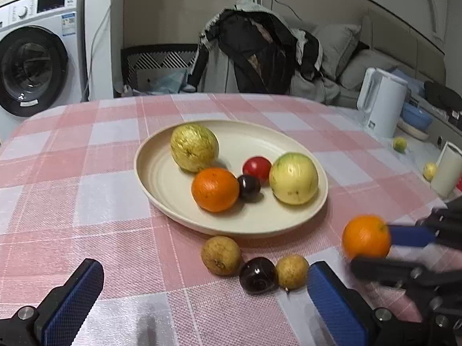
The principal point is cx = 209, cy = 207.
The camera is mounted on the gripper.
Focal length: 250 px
Prompt: What is the position of the white kettle in inches, measured from the camera along the axes x right, y down, z forward?
Response: (23.1, -12.2, 23.8)

Prompt: The camera defines the axes x right, y down, z forward. What's the position of the dark plum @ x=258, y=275 relative to it in inches?
Response: (1.4, 2.2, 5.8)

